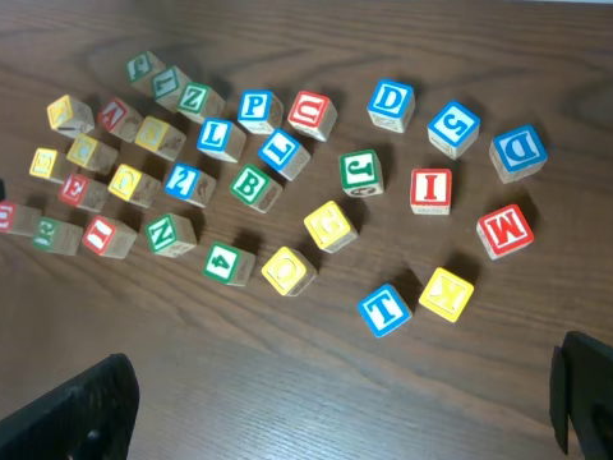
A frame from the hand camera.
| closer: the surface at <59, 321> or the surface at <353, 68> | the surface at <353, 68> |
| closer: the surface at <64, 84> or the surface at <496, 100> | the surface at <496, 100> |
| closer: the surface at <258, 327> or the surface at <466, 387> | the surface at <466, 387> |
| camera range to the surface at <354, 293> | 0.35 m |
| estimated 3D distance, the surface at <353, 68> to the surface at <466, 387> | 0.29 m |
